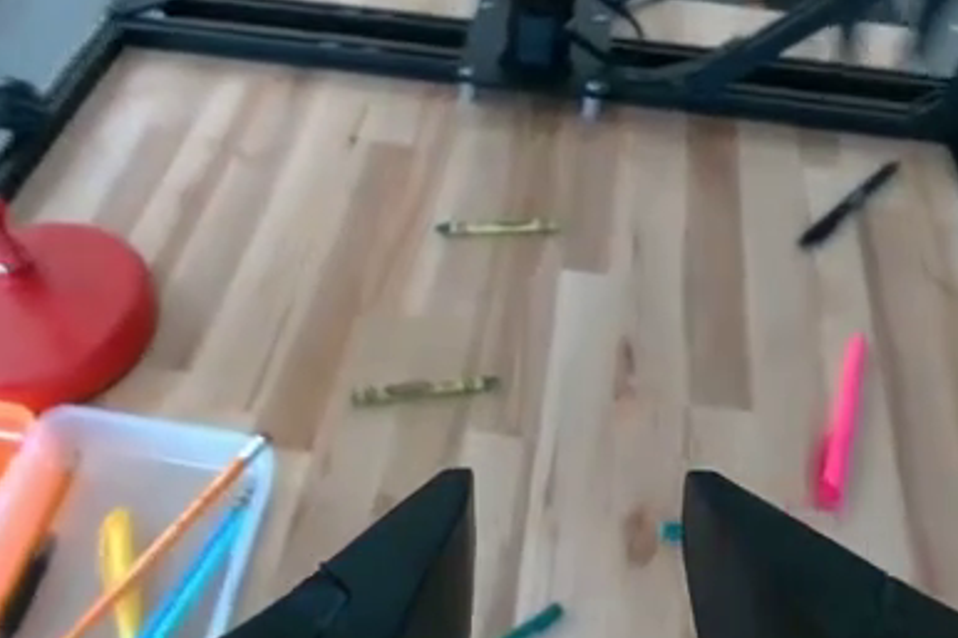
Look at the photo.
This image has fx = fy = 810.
<question>If a robot asked for the rightmost of the teal pen at (542, 624) and the orange pencil at (232, 470) picked the teal pen at (542, 624), did it make a mistake?
A. no
B. yes</question>
<answer>A</answer>
<question>Rotate the picture so its right edge becomes the top. Is the teal pen at (542, 624) now below or above the orange pencil at (232, 470)?
A. above
B. below</question>
<answer>A</answer>
